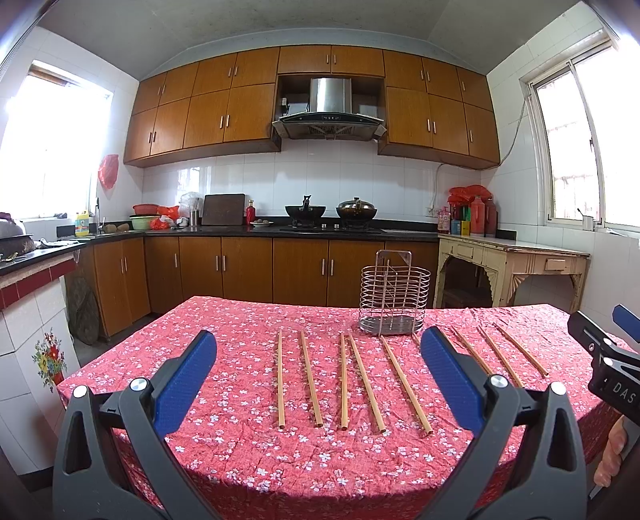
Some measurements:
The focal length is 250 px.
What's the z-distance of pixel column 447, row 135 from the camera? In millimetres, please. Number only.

1644

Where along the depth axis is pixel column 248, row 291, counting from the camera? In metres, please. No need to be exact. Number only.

1.68

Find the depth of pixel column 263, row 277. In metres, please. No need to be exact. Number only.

1.66

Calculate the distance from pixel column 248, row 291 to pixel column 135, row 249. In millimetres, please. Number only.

1003

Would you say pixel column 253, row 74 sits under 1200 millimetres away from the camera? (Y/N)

N

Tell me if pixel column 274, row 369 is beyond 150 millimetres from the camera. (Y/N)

Y

